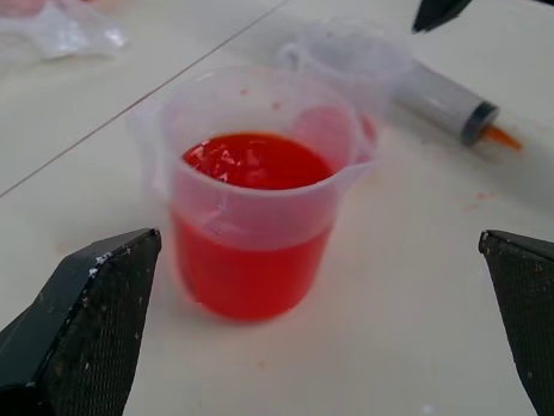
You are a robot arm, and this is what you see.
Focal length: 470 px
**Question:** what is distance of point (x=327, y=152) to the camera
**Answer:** 24.3cm.

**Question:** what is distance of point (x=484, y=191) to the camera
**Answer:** 35.3cm.

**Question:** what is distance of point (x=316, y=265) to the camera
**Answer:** 26.5cm.

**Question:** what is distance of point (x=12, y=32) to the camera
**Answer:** 38.6cm.

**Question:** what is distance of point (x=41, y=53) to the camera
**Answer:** 39.5cm.

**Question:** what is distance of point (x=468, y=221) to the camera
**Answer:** 33.0cm.

